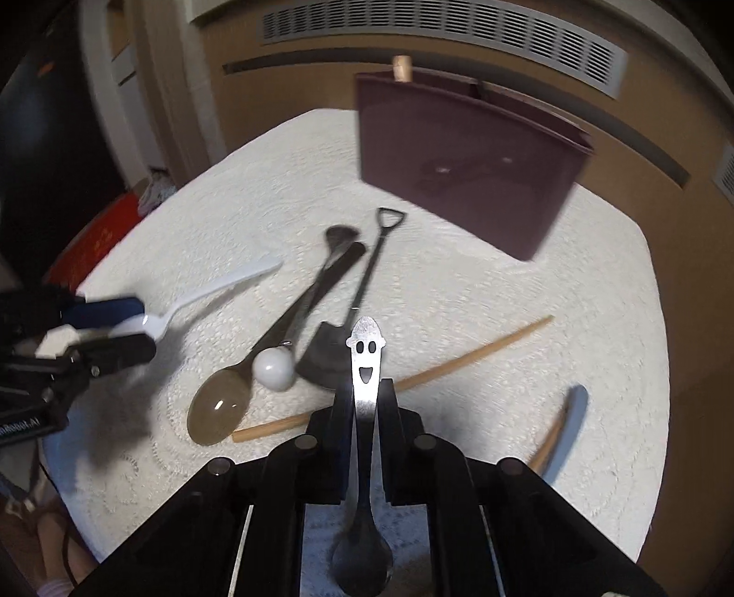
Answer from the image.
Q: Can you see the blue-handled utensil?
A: yes
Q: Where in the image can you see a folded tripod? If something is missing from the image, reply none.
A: none
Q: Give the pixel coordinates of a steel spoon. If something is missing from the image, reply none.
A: (x=364, y=489)
